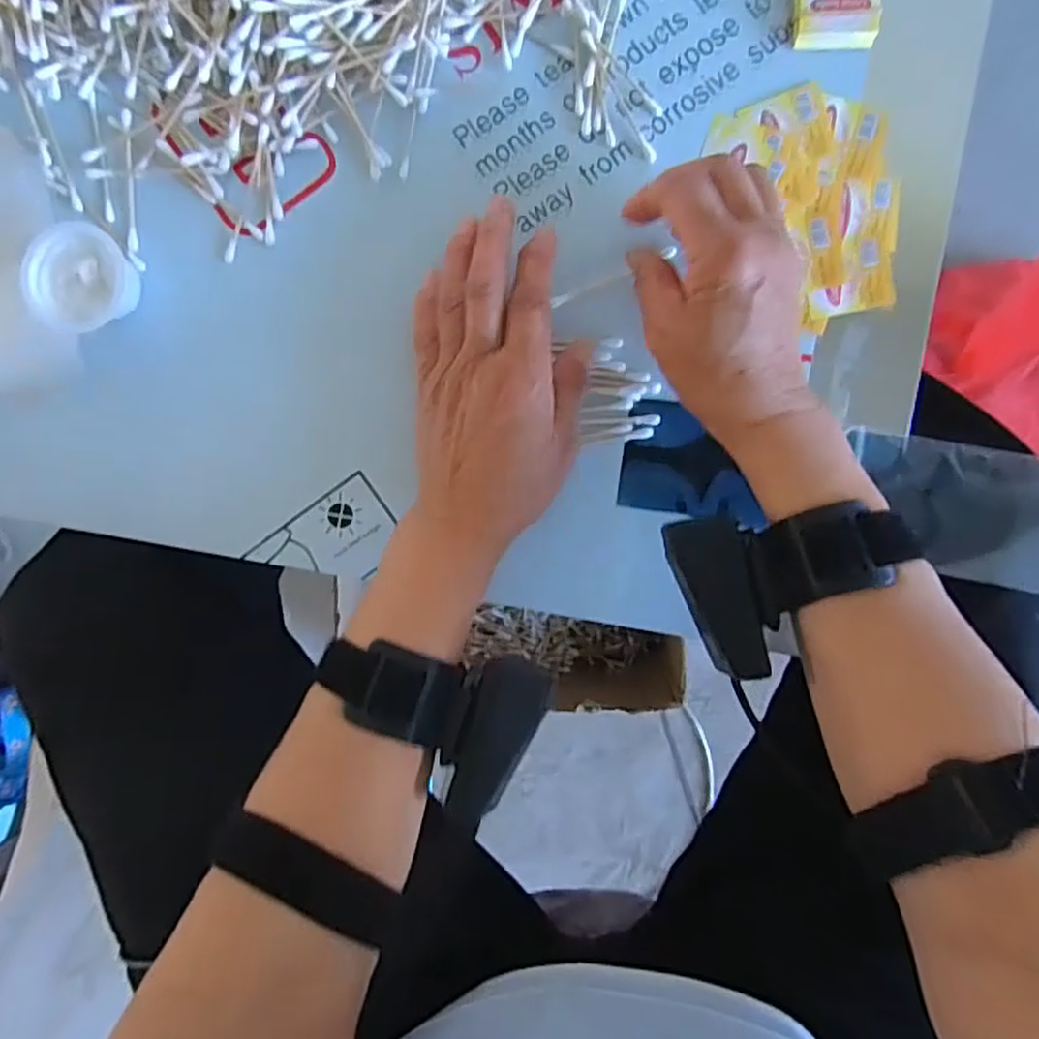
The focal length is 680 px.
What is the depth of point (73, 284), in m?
0.34
